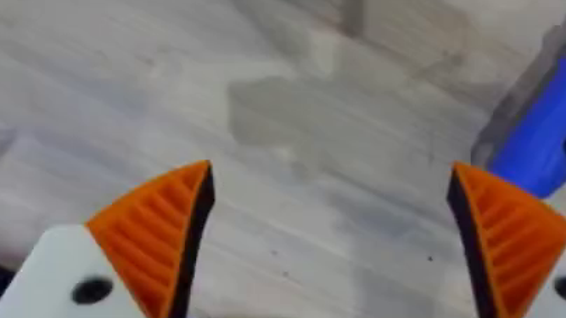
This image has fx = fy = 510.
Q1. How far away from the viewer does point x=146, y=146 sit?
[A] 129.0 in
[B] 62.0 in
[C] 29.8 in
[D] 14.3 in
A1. [D] 14.3 in

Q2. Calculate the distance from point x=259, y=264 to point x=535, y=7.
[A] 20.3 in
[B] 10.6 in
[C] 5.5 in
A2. [B] 10.6 in

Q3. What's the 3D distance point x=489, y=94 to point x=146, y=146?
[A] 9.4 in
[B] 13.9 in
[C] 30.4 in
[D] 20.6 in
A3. [A] 9.4 in

